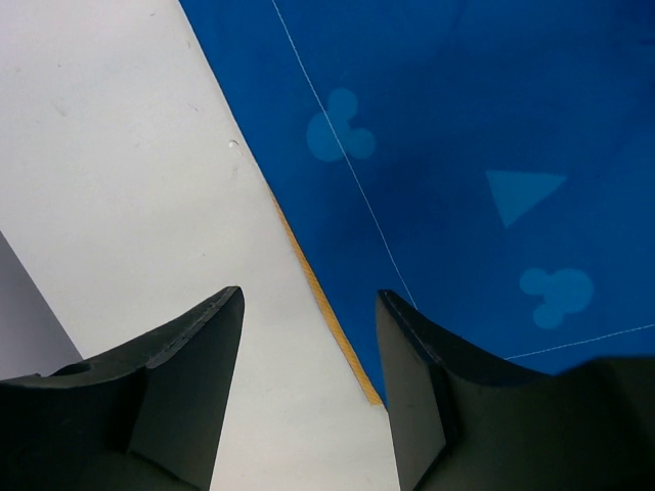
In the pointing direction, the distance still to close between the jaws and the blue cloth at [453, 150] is 78mm.
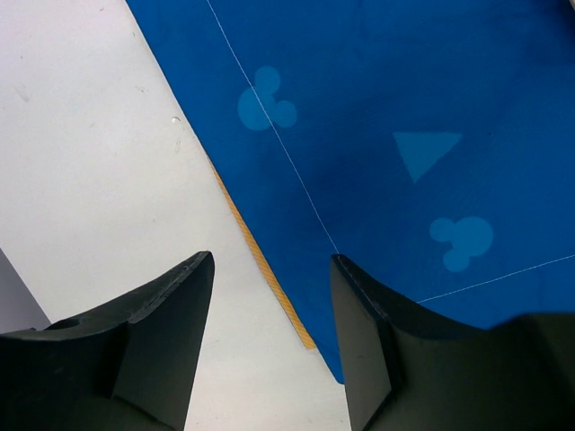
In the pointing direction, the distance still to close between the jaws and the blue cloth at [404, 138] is 77mm.
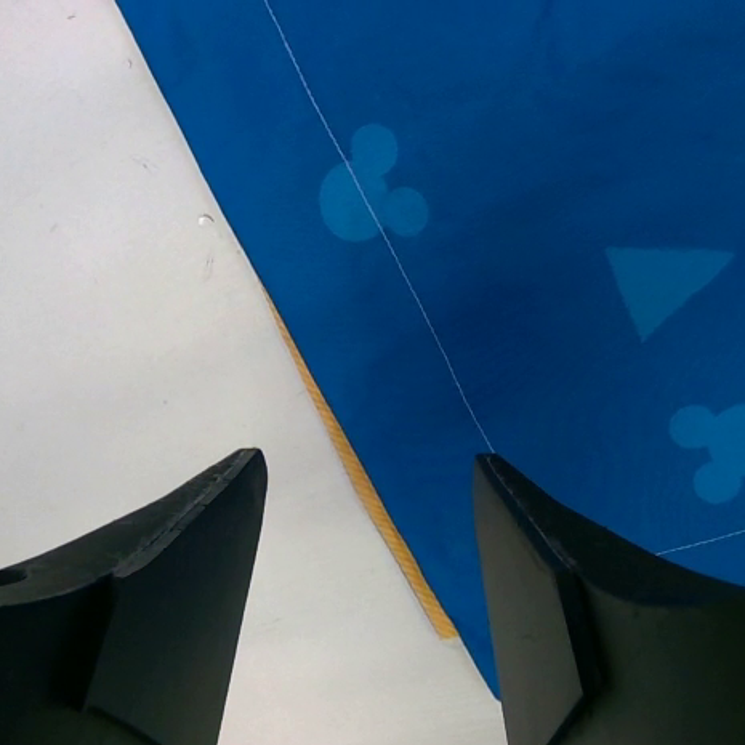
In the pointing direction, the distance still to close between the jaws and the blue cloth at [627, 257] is 70mm.
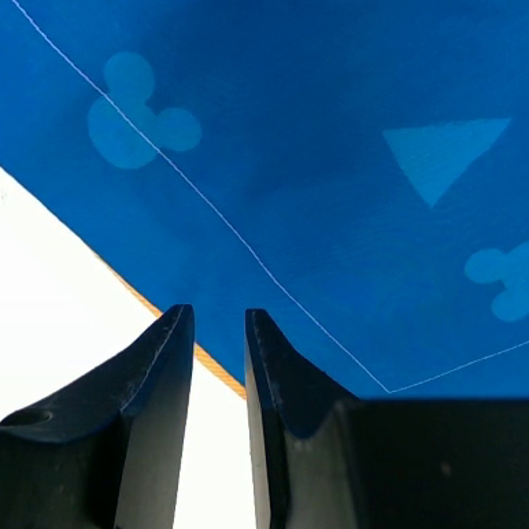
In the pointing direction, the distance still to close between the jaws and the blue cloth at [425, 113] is 49mm.
